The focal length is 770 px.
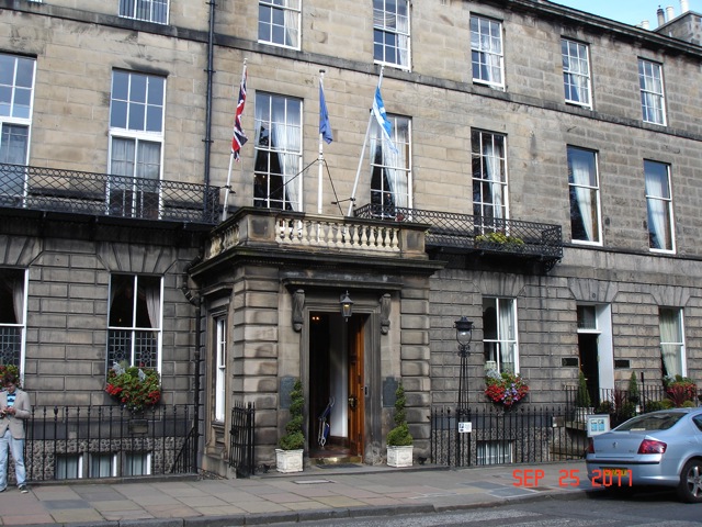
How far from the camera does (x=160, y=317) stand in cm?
1833

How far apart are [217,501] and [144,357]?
20.9 feet

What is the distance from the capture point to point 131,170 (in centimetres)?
1853

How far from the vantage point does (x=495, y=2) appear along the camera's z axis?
23844mm

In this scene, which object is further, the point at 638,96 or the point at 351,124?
the point at 638,96

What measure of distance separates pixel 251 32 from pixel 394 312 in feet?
27.6

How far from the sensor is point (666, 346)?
25.4m

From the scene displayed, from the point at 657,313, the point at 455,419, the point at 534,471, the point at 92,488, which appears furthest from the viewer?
the point at 657,313

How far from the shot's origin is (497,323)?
2228cm

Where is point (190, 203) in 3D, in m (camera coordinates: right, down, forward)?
(-3.86, -1.44, 18.52)

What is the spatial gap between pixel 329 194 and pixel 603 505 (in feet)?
34.6

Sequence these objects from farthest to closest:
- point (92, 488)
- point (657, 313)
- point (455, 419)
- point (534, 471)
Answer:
point (657, 313)
point (455, 419)
point (534, 471)
point (92, 488)

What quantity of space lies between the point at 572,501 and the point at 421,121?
11.8 metres

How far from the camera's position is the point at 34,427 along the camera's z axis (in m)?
16.5

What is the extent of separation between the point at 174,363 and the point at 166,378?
1.26 feet

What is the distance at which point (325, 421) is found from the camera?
18438 millimetres

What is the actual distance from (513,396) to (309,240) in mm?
8273

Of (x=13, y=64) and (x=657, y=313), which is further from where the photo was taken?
(x=657, y=313)

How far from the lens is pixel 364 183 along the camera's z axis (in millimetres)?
20906

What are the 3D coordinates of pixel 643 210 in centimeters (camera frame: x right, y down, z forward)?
(968, -176, 2552)

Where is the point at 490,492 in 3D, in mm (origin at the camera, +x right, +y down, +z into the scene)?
(2577, 4213, 14195)

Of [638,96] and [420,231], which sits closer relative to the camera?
[420,231]

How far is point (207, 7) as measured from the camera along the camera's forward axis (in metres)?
19.7
